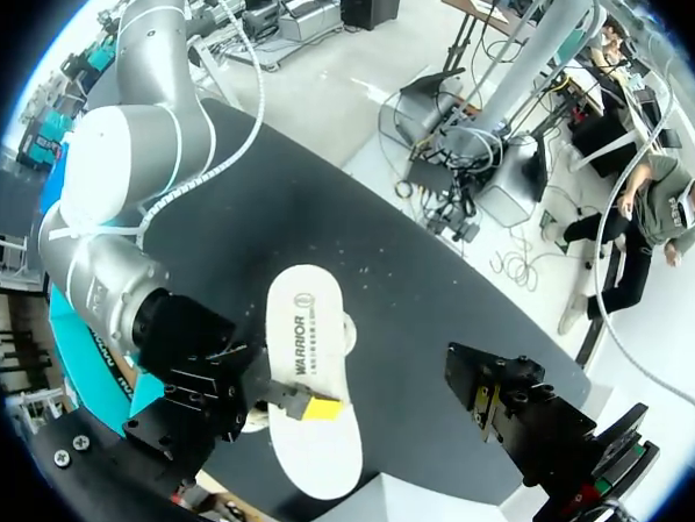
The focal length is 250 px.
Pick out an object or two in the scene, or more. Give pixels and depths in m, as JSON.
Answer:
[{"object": "insole", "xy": [312, 372], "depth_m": 0.194}]

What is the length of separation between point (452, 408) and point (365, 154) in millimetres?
1054

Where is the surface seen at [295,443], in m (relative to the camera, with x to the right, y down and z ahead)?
(-0.049, 0.165, 0.175)

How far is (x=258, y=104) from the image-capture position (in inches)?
48.52

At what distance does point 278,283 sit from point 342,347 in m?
0.076

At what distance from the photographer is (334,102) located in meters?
1.206

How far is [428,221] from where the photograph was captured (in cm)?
98.9

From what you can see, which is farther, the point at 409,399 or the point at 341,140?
the point at 341,140

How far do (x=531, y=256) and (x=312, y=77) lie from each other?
66.73 inches

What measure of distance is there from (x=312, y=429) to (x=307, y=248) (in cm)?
25.0

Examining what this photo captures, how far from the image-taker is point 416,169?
1.012 m

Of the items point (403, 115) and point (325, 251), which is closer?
point (325, 251)

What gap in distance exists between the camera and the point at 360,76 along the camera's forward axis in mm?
1231

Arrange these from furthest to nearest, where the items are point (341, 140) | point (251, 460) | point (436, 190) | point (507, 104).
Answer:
1. point (341, 140)
2. point (436, 190)
3. point (507, 104)
4. point (251, 460)

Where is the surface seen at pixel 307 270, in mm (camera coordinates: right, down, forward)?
(-34, 8, 206)

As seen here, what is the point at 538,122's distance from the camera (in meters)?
1.132

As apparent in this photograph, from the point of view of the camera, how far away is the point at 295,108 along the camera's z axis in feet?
3.977

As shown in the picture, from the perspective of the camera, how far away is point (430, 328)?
343mm
